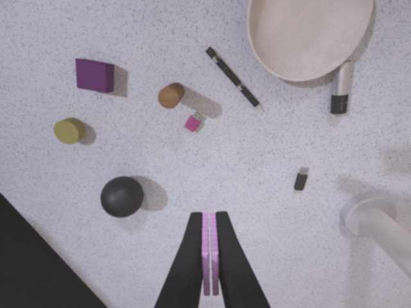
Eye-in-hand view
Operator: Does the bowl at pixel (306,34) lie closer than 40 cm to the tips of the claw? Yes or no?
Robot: yes
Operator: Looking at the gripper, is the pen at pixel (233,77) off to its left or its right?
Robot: Should be right.
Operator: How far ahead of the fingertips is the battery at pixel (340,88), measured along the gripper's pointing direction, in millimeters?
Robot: 228 mm or so.
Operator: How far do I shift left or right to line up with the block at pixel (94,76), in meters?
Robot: Something like 0.149 m left.
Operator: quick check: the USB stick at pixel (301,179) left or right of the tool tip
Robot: right
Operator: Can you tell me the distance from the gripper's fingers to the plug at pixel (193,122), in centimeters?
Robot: Close to 24.3 cm.
